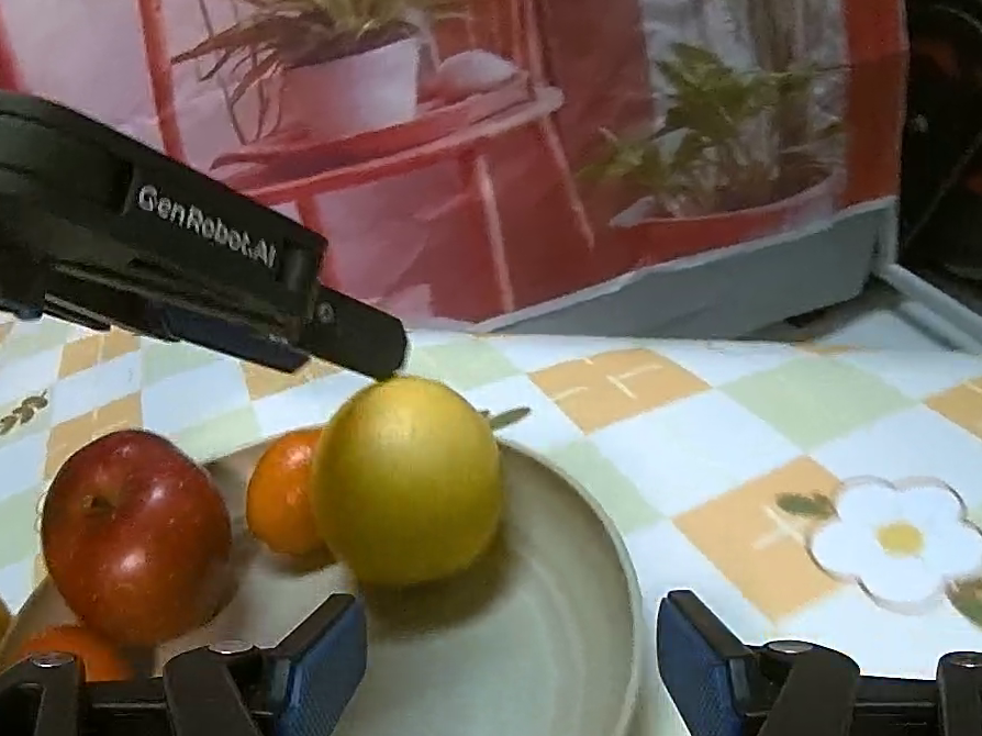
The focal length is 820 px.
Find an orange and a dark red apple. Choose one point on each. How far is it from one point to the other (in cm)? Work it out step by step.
Orange: at (277, 499), depth ≈ 24.9 cm
Dark red apple: at (137, 528), depth ≈ 21.0 cm
Gap across the image ≈ 3.1 cm
Depth gap = 24.9 - 21.0 = 3.9 cm
Distance = sqrt(gap across the image^2 + depth gap^2) = sqrt(3.1^2 + 3.9^2) = 5.0 cm
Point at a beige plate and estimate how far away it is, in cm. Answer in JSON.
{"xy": [491, 706], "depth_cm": 20.2}
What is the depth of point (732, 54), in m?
0.885
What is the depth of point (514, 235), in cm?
92.1
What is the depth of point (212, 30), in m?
0.695
